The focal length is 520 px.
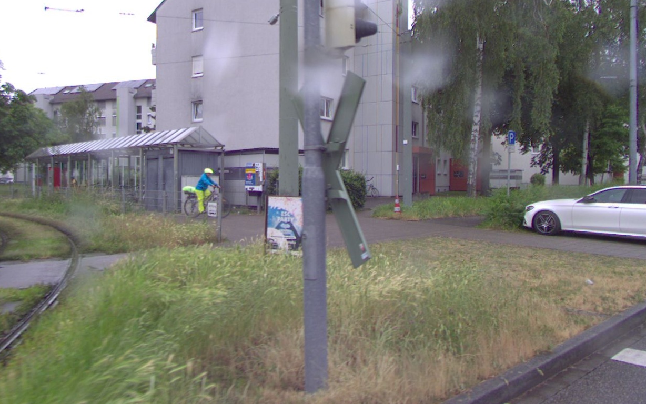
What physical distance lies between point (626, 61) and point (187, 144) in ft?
73.6

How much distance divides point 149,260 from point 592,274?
22.0 feet

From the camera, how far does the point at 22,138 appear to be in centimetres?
3491

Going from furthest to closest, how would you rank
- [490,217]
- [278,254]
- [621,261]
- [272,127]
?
[272,127] > [490,217] > [621,261] > [278,254]

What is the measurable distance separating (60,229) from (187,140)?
6268 millimetres

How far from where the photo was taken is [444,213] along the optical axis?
1930 centimetres

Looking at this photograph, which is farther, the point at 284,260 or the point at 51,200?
the point at 51,200

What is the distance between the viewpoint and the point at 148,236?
10.9 metres

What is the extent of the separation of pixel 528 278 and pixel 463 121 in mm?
13405

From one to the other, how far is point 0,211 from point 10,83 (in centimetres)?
1953

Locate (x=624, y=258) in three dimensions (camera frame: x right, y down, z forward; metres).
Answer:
(5.76, 1.02, 11.05)

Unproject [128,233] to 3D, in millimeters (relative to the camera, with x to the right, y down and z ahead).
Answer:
(-4204, 671, 10887)

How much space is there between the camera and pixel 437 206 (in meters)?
19.3

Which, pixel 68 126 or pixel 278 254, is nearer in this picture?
pixel 278 254

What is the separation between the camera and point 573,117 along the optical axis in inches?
1387

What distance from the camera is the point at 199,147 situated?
19.6 metres

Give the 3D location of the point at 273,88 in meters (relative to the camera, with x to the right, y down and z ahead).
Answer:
(-2.68, -5.79, 27.40)

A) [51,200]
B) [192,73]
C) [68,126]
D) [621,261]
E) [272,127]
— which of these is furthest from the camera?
[68,126]

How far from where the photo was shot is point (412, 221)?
17155 mm

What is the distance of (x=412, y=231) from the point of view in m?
14.7

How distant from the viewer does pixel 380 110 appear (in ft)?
102

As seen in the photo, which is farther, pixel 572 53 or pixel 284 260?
pixel 572 53

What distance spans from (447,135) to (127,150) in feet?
51.4
